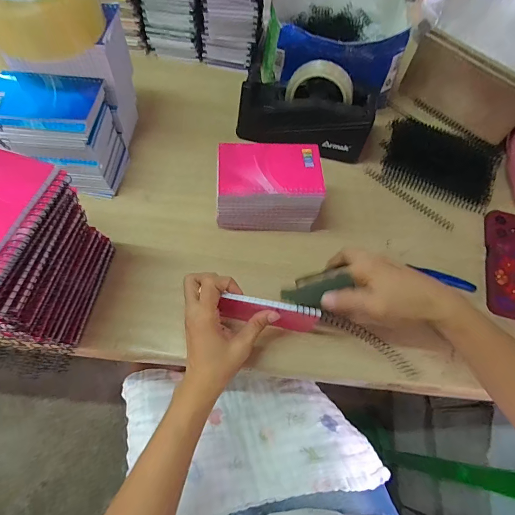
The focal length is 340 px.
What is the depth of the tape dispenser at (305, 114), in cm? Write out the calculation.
Endpoints: (239, 99), (371, 129)
Physical size ≈ 20.1 cm
Size in pixels = √((371 - 239)² + (129 - 99)²) = 135 px
Depth = focal length × physical size / size in pixels = 340 × 20.1 / 135 = 50.6 cm
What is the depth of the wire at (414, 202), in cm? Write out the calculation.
Endpoints: (366, 167), (452, 230)
Physical size ≈ 16.0 cm
Size in pixels = √((452 - 366)² + (230 - 167)²) = 107 px
Depth = focal length × physical size / size in pixels = 340 × 16.0 / 107 = 50.8 cm
